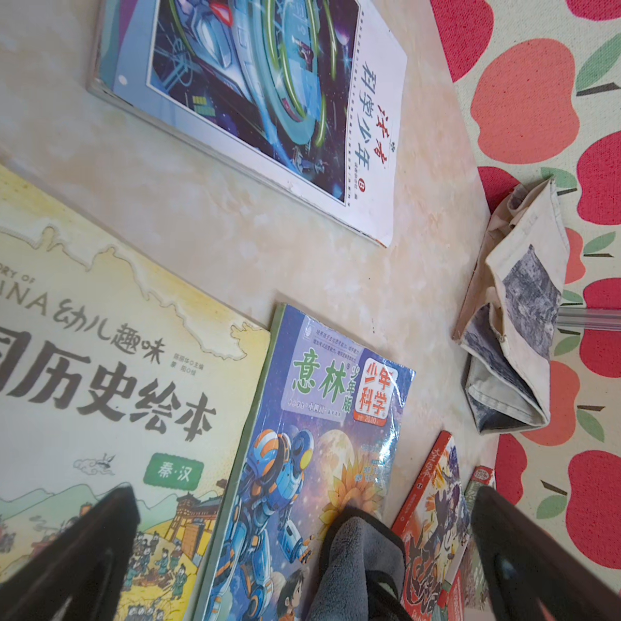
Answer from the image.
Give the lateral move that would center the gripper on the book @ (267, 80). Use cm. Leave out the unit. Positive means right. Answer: -2.3
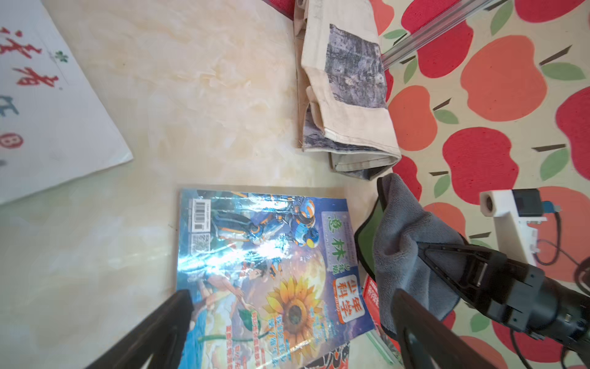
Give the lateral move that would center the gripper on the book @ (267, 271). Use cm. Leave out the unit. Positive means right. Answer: -2.8
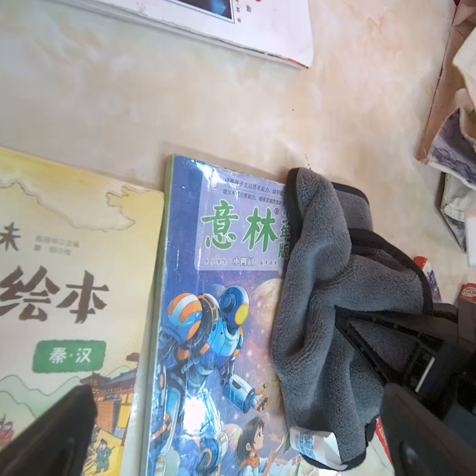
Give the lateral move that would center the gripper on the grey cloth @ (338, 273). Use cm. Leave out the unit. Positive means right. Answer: 7.4
